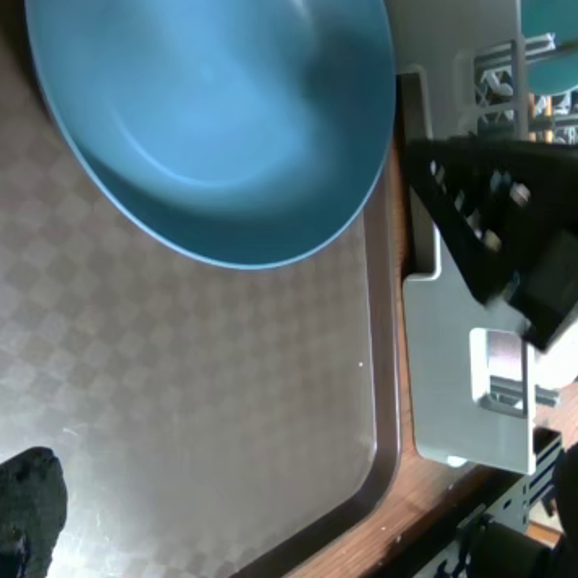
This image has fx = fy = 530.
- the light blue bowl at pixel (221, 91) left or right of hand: Left.
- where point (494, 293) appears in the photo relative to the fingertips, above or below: Above.
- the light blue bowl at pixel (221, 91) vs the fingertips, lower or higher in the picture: Higher.
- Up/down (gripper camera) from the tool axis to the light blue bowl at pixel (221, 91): Up.
